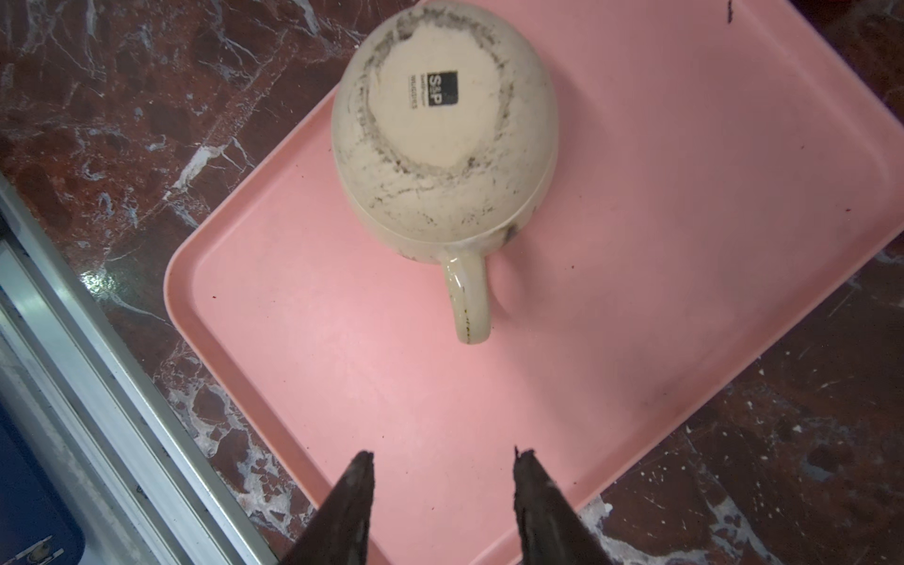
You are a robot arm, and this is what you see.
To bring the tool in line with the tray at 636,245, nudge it right.
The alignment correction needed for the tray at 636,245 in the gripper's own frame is 0.120 metres right and 0.022 metres up.
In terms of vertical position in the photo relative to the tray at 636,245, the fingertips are further down.
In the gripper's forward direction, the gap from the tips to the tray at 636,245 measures 0.117 metres.
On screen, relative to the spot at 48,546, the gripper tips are higher.
